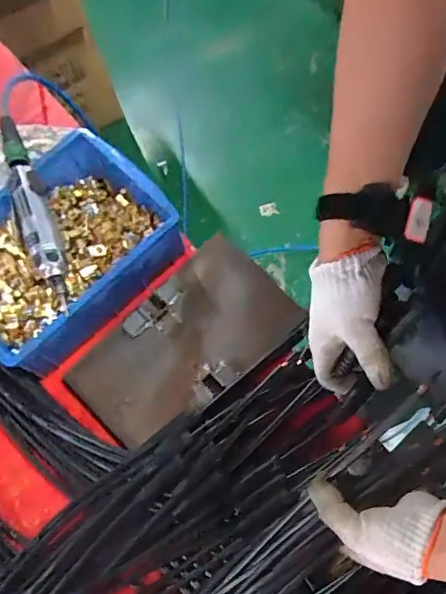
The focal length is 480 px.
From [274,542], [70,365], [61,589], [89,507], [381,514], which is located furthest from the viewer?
[70,365]

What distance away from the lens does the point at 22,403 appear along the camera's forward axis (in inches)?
25.25

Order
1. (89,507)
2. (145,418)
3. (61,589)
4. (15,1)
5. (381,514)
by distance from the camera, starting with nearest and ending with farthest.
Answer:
(381,514)
(61,589)
(89,507)
(145,418)
(15,1)

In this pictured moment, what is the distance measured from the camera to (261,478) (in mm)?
541

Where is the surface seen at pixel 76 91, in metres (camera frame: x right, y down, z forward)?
(-0.428, -0.574, 1.794)

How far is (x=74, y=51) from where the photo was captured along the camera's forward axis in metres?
1.72

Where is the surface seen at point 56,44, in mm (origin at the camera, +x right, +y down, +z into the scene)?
(-445, -651, 1673)

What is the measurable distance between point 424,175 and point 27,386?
523 millimetres

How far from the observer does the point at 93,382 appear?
661 millimetres

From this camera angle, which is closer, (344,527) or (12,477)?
(344,527)

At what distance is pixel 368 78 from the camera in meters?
0.45

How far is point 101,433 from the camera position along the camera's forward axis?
629mm

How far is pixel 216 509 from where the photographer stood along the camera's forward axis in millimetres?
530

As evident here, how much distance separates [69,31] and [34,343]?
130.7cm

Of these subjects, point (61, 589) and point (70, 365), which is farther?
point (70, 365)

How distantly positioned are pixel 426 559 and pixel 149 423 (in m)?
0.38

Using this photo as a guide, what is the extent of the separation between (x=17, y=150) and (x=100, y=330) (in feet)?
0.82

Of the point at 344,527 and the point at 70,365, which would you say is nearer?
the point at 344,527

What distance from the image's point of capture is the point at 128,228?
0.72 metres

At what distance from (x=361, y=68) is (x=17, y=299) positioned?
47.8 cm

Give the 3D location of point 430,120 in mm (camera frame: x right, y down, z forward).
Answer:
(180, -137, 438)

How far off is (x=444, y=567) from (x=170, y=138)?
5.795 feet

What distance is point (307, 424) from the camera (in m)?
0.58
